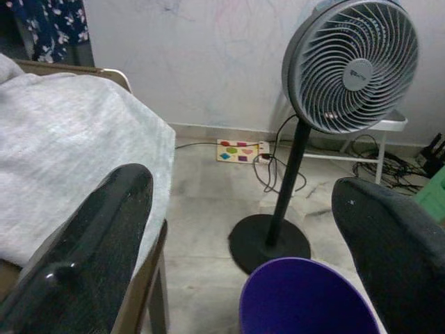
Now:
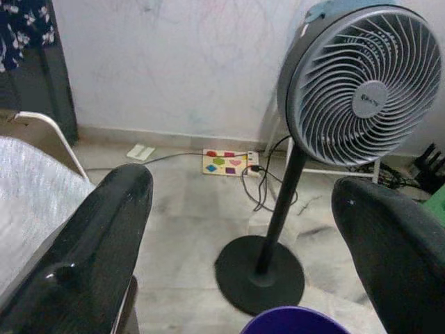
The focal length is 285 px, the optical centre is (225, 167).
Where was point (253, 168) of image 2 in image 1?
[264, 156]
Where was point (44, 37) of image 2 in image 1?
[79, 35]
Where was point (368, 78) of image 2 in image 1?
[356, 57]
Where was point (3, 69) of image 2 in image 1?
[51, 61]
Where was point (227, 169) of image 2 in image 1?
[239, 157]
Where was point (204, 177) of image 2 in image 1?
[219, 163]
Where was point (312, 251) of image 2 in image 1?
[318, 229]
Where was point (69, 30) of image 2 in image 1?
[99, 31]
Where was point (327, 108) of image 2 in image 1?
[322, 82]
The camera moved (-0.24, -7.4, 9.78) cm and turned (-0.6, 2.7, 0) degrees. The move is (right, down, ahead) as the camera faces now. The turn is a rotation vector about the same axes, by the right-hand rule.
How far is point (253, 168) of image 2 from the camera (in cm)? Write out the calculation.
Same point in image 1: (264, 156)
Lens distortion: small
Without the rotation = (264, 156) rotated by (0.6, -2.7, 0) degrees = (250, 153)
Parallax in y = 153 - 168 = -15 px
Pixels from centre = 153 - 167 = -14 px
Depth = (focal length × move down - pixels from centre × move ahead) / parallax = (285 × (-7.4) - (-14) × 9.78) / (-15) = (-2109 - (-136.92)) / (-15) = -1972.08 / (-15) = 131.5 cm
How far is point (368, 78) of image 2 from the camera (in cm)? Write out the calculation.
Same point in image 1: (356, 57)
Lens distortion: small
Without the rotation = (356, 57) rotated by (0.6, -2.7, 0) degrees = (341, 56)
Parallax in x = 341 - 368 = -27 px
Pixels from centre = 341 - 225 = 116 px
Depth = (focal length × move right - pixels from centre × move ahead) / parallax = (285 × (-0.24) - 116 × 9.78) / (-27) = (-68.4 - 1134.48) / (-27) = -1202.88 / (-27) = 44.6 cm
